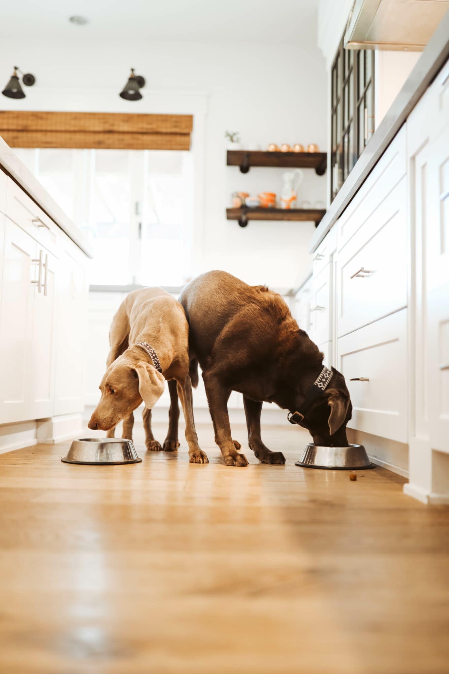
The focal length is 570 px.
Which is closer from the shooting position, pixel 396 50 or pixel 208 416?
pixel 396 50

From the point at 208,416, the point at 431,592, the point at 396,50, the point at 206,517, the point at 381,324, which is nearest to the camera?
the point at 431,592

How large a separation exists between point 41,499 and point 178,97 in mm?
5559

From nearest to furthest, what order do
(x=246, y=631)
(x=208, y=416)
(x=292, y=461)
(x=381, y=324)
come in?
(x=246, y=631), (x=381, y=324), (x=292, y=461), (x=208, y=416)

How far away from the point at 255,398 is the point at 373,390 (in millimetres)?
547

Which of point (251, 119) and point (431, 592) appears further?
point (251, 119)

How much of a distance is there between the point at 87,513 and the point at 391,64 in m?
3.18

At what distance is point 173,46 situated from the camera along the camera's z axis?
6.26m

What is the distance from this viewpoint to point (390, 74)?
11.1 feet

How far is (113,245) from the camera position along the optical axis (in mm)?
6254

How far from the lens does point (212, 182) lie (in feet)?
20.2

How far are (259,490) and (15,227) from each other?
5.22ft

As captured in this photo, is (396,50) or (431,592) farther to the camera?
(396,50)

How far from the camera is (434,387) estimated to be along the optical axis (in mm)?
1519

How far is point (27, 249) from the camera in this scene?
2.66m

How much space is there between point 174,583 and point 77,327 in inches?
121

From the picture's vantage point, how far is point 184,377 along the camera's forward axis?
2.68 metres

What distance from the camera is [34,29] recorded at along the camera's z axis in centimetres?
615

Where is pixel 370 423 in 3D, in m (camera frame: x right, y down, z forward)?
(0.59, 0.35, 2.29)

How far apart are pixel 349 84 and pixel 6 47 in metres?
3.96

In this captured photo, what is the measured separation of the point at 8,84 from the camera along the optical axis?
5.74m

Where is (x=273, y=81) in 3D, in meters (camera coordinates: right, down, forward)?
(0.54, -2.80, 6.24)

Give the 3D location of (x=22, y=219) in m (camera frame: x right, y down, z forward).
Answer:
(-0.92, -0.53, 2.58)
